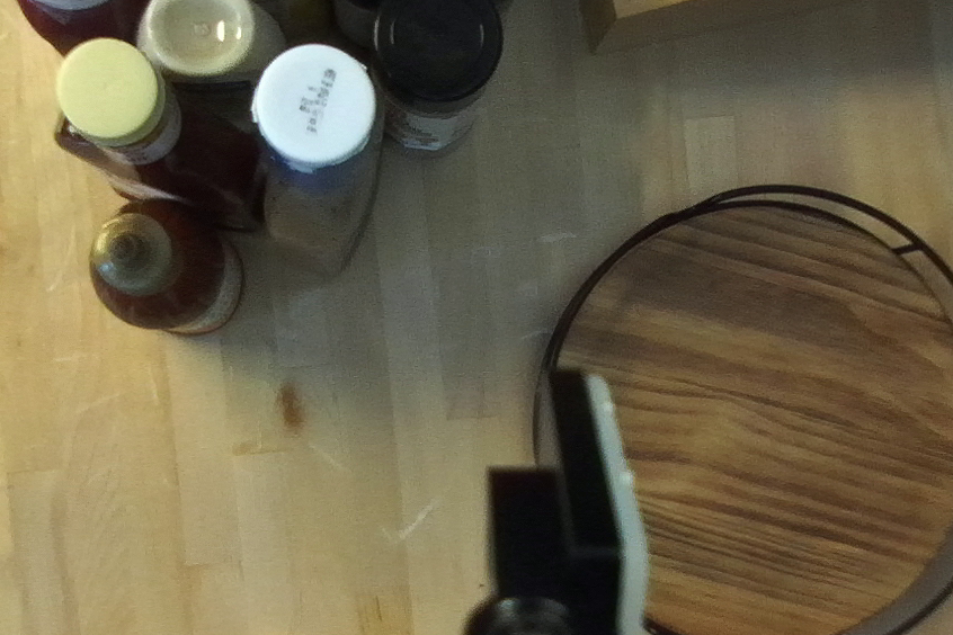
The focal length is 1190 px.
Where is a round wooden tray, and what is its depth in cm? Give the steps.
Location: (768, 341)
Edges: (707, 209), (858, 626)
Size in pixels = sqrt((858 - 707)^2 + (626 - 209)^2) = 443 px
True size: about 22.9 cm
Distance from the camera = focal length * true size / size in pixels = 1190 * 22.9 / 443 = 61.5 cm
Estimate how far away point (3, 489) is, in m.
0.603
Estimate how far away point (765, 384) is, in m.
0.608
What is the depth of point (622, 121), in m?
0.628
